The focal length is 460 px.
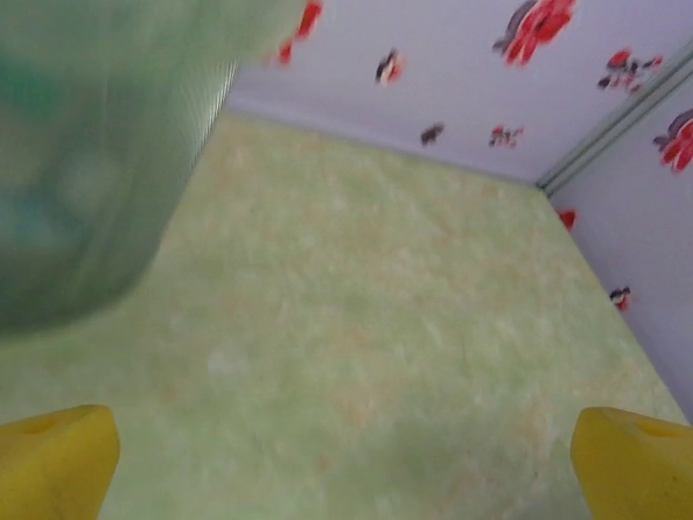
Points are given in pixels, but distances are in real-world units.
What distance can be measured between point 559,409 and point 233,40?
19.65 inches

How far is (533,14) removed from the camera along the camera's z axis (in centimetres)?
57.5

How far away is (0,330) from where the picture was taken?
273mm

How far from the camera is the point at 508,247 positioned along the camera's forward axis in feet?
2.15

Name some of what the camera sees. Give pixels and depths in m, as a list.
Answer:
- bin (71,142): 0.179 m

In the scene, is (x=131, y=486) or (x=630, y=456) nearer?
(x=630, y=456)

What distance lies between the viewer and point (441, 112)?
670 mm

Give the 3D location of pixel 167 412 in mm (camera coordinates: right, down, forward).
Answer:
(-122, 103, 308)

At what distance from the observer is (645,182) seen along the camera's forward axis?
0.75m

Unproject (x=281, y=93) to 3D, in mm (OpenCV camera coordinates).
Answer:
(-81, -208, 571)

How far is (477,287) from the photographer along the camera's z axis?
565mm

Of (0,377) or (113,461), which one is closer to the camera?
(113,461)

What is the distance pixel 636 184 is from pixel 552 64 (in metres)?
0.27

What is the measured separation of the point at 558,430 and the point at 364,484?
0.25 m

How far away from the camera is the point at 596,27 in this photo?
619 millimetres

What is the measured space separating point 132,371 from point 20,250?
0.404 ft

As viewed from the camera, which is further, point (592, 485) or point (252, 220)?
point (252, 220)

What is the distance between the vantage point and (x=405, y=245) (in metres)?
0.54
